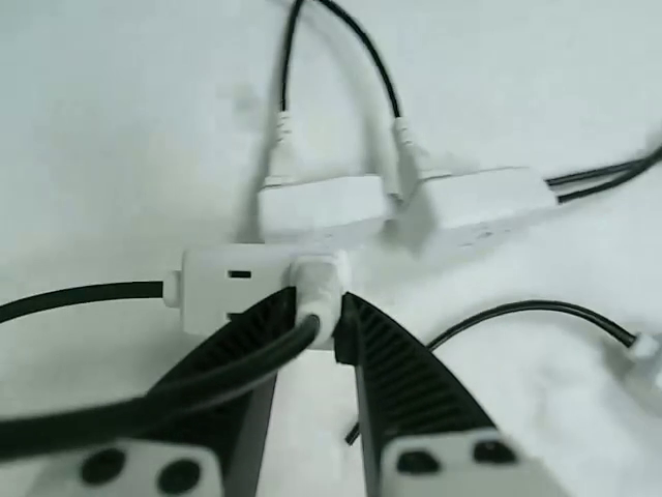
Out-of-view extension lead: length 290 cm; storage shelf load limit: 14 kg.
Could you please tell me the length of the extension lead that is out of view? 290 cm
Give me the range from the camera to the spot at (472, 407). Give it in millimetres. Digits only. 90
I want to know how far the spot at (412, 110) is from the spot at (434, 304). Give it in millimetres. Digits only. 92
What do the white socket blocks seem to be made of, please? Hard white plastic
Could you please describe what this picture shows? A gripper with black ribbed fingers is holding a white plug at a white socket block, with other white connectors and black cables lying on a pale surface.
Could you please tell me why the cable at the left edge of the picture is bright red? It isn't red; the cable there is black.
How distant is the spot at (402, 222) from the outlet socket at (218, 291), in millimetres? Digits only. 90
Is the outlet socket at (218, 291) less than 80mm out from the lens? No.
